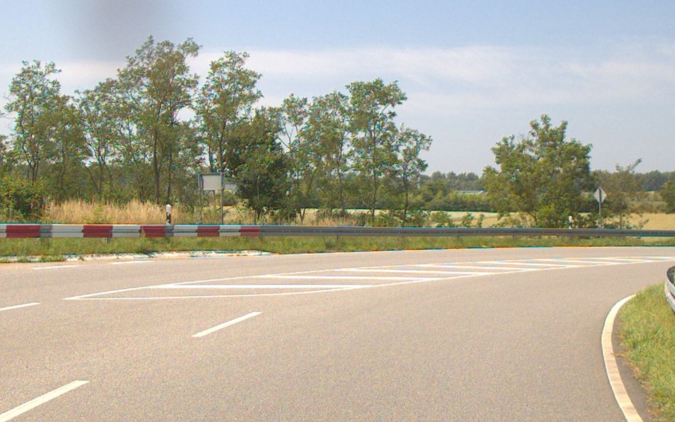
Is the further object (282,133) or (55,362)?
(282,133)

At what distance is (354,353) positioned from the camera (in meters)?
11.5

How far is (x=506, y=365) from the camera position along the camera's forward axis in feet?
36.8

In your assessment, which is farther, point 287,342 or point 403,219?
point 403,219

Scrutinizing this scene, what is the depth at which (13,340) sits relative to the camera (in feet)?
36.8

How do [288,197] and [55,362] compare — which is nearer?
[55,362]

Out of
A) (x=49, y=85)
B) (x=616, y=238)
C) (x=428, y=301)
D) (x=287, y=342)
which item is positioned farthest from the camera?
(x=616, y=238)

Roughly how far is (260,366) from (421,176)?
37544mm

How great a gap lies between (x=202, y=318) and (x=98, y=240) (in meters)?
13.3

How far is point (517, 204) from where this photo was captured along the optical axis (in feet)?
189

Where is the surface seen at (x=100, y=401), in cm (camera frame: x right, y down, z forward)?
(-187, 143, 796)

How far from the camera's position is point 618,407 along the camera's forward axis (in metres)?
8.87

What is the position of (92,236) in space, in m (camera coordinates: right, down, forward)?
(-6.37, 0.64, 26.23)

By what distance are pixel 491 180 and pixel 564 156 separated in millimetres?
4498

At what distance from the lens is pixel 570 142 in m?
59.0

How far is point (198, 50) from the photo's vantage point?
130ft

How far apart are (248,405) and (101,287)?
1051 cm

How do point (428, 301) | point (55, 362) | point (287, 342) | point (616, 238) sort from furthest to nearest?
point (616, 238) > point (428, 301) > point (287, 342) > point (55, 362)

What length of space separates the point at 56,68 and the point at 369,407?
32464 mm

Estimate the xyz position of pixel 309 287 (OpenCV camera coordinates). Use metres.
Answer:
(-0.57, 1.47, 20.50)

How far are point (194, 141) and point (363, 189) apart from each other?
7.95 meters

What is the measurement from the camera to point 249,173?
4120 cm

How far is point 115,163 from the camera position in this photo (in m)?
39.8
